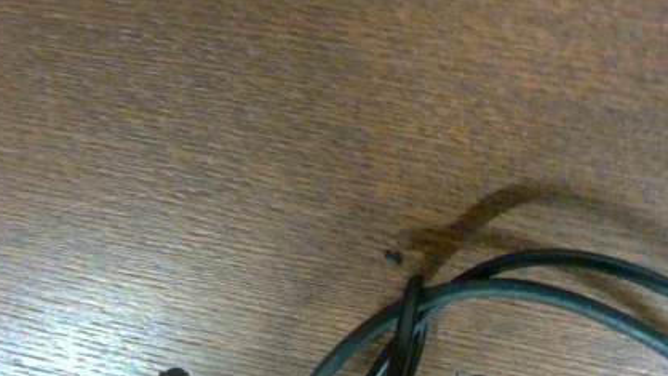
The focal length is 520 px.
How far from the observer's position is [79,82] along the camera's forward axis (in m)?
0.137

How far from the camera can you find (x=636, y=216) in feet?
0.364

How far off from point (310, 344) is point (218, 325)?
26 millimetres

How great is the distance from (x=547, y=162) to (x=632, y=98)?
0.021 meters

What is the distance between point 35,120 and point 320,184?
82 mm

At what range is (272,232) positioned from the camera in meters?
0.130

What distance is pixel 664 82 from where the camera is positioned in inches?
4.22

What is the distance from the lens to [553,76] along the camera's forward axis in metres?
0.112

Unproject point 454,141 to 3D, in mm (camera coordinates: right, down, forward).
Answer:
(27, -10, 118)

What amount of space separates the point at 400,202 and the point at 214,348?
0.063 meters

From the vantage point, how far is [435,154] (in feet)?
0.389

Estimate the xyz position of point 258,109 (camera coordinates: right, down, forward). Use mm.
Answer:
(-18, -19, 127)

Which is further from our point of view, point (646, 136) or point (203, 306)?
point (203, 306)

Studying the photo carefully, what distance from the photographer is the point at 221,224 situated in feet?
0.434

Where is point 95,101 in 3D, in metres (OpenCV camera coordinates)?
(-0.063, -0.023, 0.137)

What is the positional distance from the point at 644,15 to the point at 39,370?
0.181 meters

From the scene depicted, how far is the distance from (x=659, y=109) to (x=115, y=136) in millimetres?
128

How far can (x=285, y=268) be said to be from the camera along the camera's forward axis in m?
0.130

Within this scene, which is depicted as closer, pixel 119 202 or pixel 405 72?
pixel 405 72

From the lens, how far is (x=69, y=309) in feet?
0.479
